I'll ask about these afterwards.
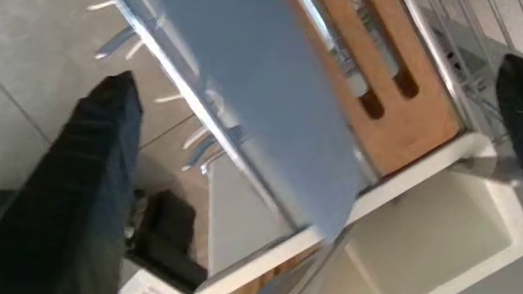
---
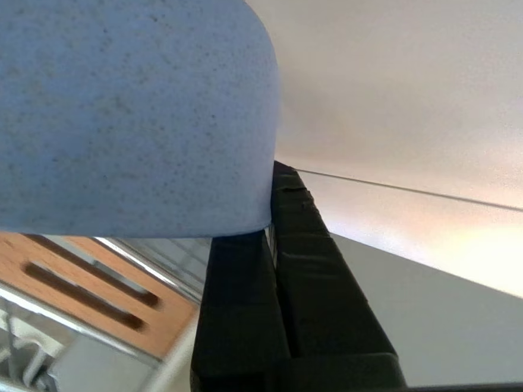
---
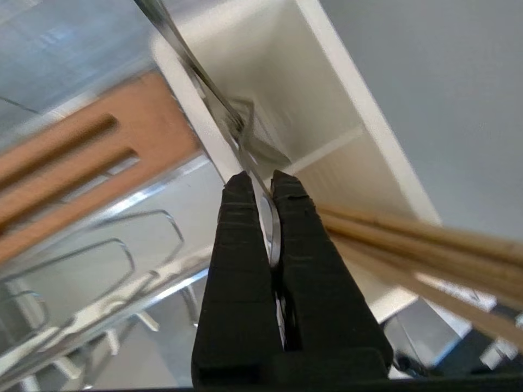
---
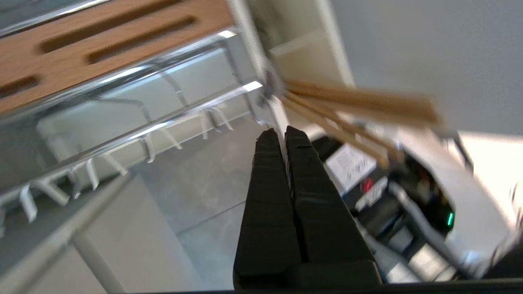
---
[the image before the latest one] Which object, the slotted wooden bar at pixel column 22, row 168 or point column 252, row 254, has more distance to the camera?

The slotted wooden bar at pixel column 22, row 168.

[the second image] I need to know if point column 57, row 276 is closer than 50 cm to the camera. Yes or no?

Yes.

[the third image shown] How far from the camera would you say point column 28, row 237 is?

16.6 cm.

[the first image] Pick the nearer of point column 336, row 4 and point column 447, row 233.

Point column 336, row 4.

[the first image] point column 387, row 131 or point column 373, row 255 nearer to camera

Point column 387, row 131.

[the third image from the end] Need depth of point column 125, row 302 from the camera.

24.0 cm.

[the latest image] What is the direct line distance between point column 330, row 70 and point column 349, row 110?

4.1 cm.

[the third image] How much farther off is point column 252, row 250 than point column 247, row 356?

2.9 cm.

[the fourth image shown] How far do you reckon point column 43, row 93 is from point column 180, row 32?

11.4 cm.

